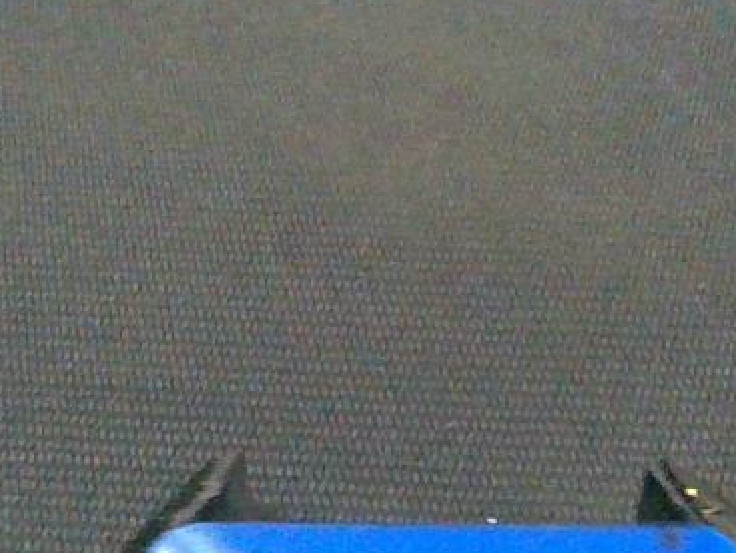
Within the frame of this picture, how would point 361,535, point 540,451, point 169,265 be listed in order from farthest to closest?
point 169,265 → point 540,451 → point 361,535

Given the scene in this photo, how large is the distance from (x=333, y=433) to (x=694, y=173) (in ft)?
0.297

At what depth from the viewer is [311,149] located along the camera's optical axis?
0.554 ft

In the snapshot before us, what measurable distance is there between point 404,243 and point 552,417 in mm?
43

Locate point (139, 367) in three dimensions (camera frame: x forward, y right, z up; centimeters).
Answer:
(14.2, -4.0, -1.6)

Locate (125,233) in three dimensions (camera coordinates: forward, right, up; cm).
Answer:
(15.8, -4.7, 0.8)

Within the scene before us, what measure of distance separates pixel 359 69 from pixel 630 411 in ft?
0.311

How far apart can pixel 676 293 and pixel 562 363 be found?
2.7cm

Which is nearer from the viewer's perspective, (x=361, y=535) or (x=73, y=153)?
(x=361, y=535)

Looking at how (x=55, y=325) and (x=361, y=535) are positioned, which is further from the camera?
(x=55, y=325)

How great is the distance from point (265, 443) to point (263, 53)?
94 mm

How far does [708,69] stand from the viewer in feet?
0.590

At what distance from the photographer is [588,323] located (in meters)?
0.145

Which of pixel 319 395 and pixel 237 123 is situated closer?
pixel 319 395

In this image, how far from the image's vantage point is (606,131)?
17.0 cm

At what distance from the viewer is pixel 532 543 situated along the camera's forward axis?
0.215ft

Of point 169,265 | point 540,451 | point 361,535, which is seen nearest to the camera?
point 361,535

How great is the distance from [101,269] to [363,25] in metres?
0.083

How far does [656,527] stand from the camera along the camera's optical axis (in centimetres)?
6.5

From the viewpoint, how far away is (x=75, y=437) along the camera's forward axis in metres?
0.135

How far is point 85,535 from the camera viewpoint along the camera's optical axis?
12.6 cm

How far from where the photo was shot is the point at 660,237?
0.507 feet

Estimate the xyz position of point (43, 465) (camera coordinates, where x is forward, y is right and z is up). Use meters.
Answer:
(0.132, -0.053, -0.031)
